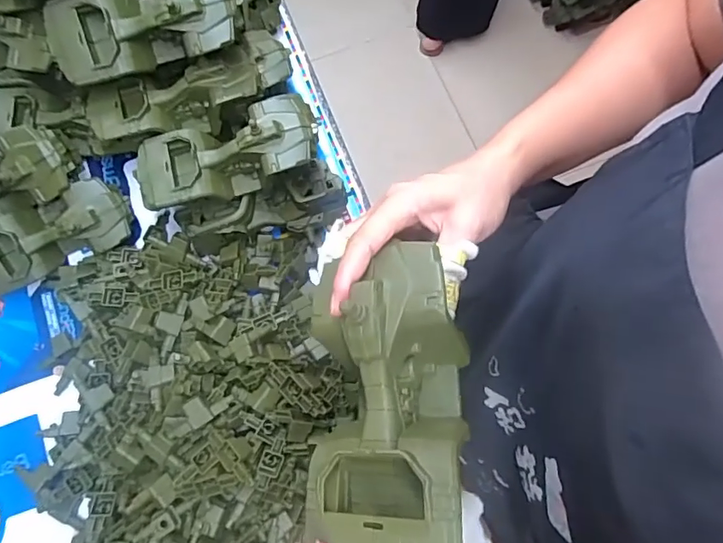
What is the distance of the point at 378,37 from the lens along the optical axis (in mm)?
1526

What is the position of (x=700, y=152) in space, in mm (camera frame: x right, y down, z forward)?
(126, -45, 195)

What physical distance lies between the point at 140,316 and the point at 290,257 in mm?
168

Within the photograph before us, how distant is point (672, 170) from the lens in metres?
0.202

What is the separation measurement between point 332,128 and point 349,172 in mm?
62

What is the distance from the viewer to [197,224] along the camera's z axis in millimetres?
513

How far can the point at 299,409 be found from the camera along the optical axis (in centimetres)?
46.5

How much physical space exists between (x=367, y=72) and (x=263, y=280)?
1200 millimetres

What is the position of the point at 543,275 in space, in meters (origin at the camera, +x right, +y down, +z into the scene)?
(0.092, 0.002, 0.261)

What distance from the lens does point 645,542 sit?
201 mm

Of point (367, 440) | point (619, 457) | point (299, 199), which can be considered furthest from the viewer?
point (299, 199)

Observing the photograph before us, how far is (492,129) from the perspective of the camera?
5.195ft

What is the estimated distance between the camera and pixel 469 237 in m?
0.275

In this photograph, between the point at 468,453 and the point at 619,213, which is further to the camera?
the point at 468,453

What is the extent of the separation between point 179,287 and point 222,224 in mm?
80

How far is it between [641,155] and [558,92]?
0.400 feet

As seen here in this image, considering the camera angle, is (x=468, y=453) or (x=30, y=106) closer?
(x=468, y=453)

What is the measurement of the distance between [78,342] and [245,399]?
0.213 m

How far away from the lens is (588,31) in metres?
1.479

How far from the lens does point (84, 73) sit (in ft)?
1.432

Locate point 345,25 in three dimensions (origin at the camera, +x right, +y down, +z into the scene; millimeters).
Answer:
(-53, -756, 1496)

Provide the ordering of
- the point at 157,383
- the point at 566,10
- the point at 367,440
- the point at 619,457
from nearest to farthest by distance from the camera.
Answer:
the point at 619,457
the point at 367,440
the point at 157,383
the point at 566,10

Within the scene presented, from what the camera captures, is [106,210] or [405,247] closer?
[405,247]
